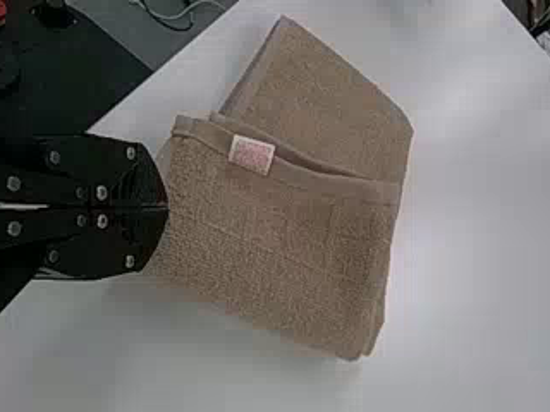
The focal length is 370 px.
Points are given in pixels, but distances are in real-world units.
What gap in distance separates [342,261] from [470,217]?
249 millimetres

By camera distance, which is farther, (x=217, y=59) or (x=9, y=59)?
(x=9, y=59)

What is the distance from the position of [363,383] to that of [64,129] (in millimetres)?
674

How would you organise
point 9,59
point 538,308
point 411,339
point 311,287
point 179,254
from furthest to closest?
point 9,59 > point 538,308 > point 411,339 > point 311,287 > point 179,254

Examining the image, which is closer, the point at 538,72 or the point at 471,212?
the point at 471,212

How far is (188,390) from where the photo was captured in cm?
22.3

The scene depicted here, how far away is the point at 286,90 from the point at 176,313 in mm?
196

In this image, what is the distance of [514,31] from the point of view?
713mm

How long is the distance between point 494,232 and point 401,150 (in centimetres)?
18.2

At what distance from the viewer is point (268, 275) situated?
0.765ft

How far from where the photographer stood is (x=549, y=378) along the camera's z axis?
15.39 inches

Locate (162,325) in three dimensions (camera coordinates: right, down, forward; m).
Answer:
(-0.067, 0.072, 0.227)

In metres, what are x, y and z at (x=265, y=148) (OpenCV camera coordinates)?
(-0.006, -0.037, 0.242)

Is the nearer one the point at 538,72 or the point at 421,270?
the point at 421,270

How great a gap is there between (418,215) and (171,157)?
0.865 feet

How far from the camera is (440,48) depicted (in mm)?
536

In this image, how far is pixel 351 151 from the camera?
330 millimetres

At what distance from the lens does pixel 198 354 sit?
23.2cm

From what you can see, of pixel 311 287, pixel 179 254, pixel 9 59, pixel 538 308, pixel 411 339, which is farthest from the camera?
pixel 9 59

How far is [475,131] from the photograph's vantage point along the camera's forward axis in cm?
50.0

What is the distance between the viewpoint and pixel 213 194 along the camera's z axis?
0.231 m

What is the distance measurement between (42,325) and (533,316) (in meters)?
0.479

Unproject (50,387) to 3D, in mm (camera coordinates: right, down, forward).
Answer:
(-113, 91, 192)
